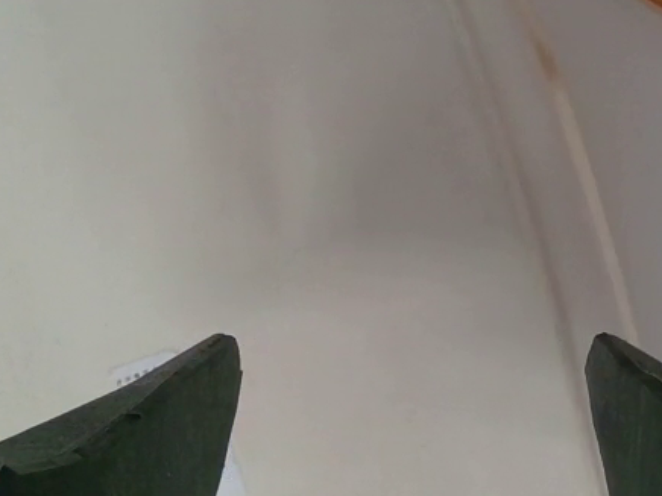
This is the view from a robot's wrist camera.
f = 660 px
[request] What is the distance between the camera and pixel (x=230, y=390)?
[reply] The camera is separated from pixel (x=230, y=390) by 0.144 m.
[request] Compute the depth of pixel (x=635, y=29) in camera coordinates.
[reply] The distance between the lens and pixel (x=635, y=29) is 0.321 m.
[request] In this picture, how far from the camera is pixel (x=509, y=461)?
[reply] The distance from the camera to pixel (x=509, y=461) is 0.161 m.
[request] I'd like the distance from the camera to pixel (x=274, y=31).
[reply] Relative to the camera, pixel (x=274, y=31) sits at a depth of 0.183 m.
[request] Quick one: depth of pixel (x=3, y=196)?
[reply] Looking through the camera, pixel (x=3, y=196) is about 0.217 m away.
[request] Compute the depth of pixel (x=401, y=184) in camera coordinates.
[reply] Judging by eye, pixel (x=401, y=184) is 0.174 m from the camera.
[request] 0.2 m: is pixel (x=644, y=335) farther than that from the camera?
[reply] yes
